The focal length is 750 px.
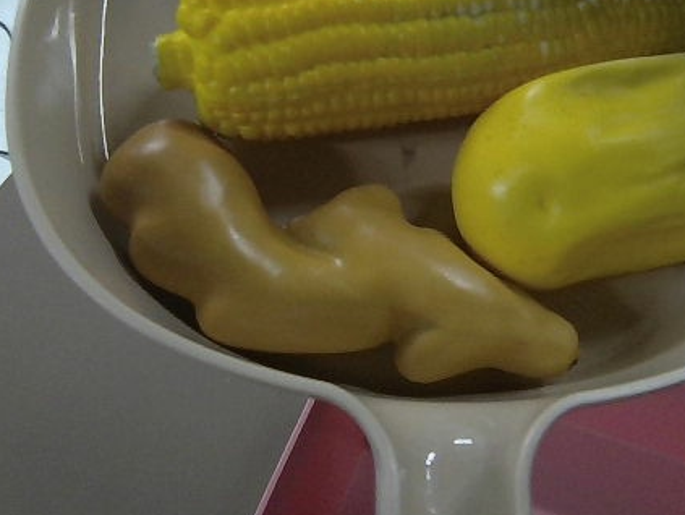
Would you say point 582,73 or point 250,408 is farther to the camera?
point 250,408

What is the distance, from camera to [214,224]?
191 mm

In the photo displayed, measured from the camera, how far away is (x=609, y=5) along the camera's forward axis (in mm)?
201

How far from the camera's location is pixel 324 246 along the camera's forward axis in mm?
196

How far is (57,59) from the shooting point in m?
0.214

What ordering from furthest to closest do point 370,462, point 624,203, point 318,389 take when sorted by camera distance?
1. point 370,462
2. point 624,203
3. point 318,389

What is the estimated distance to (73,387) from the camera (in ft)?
1.825

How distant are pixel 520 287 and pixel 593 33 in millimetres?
73

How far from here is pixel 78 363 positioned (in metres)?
0.565

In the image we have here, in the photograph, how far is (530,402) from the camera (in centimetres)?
16.0

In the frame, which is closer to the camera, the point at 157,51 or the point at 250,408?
the point at 157,51

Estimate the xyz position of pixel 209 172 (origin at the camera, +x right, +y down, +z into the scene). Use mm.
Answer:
(-34, -22, 195)

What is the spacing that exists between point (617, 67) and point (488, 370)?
88 millimetres

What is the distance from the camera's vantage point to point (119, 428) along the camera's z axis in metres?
0.534

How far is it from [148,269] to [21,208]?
50.6 centimetres

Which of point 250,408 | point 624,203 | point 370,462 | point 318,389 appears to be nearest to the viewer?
point 318,389

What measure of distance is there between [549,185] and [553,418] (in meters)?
0.062

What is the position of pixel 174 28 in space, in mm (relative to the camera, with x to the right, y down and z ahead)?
(-51, -70, 231)

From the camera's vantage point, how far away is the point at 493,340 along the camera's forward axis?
19.1 cm

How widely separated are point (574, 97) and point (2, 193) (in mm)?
586

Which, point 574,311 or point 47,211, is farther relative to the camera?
point 574,311

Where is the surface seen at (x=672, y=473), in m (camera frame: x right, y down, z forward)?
(0.197, 0.129, 0.442)

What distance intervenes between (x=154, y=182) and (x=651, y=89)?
0.431 ft
